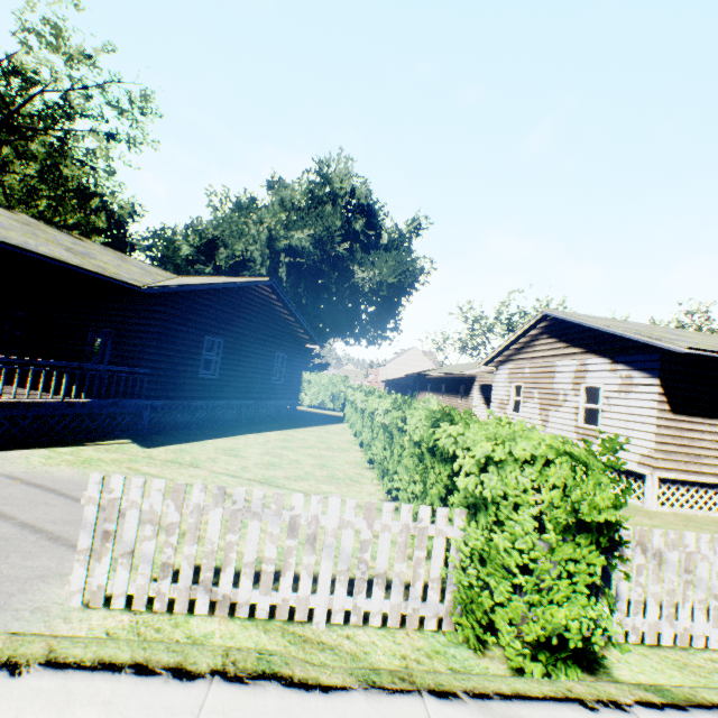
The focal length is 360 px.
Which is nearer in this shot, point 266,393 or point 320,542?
point 320,542

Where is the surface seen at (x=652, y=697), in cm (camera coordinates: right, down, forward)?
(256, 296, 314)

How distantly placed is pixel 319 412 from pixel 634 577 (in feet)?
77.7

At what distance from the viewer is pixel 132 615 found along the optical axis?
3.47 metres

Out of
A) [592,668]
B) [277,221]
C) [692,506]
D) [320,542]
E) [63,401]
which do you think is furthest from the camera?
[277,221]

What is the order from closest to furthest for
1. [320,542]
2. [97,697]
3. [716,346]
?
[97,697] → [320,542] → [716,346]

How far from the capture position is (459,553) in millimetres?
3600

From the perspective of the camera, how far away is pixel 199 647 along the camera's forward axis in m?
3.04

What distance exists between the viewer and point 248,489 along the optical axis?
24.7 feet

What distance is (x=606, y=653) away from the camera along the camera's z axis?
12.5ft

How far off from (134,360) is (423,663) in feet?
40.0

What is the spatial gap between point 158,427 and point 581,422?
49.7 ft

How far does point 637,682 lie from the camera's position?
341cm

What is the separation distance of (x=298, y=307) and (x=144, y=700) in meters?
39.0

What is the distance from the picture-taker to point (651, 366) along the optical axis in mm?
10703

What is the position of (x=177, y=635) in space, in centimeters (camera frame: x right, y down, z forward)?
(-166, 253, 329)

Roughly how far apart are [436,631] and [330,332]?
42483mm

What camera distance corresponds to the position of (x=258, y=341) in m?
16.9

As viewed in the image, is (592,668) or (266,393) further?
(266,393)

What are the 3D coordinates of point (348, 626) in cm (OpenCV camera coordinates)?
(-11, 276, 370)

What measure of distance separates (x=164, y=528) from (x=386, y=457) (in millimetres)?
5261

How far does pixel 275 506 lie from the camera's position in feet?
11.9

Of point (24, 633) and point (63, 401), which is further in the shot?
point (63, 401)
